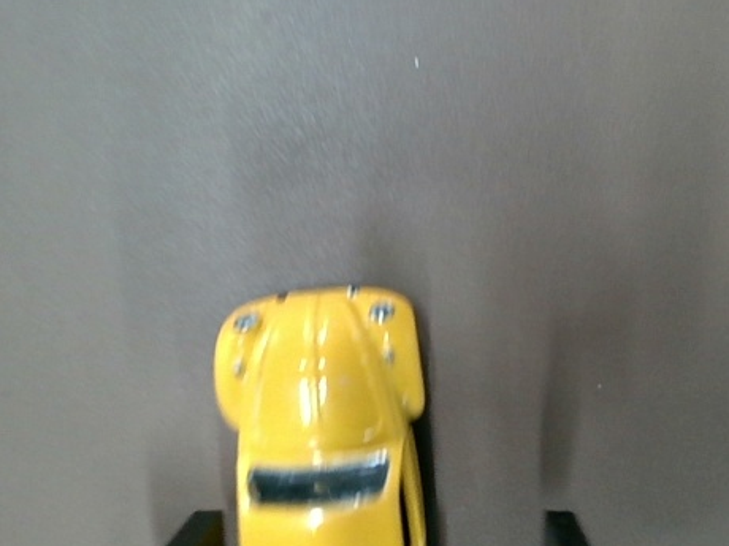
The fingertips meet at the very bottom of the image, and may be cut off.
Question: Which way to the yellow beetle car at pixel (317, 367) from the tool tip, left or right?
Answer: left

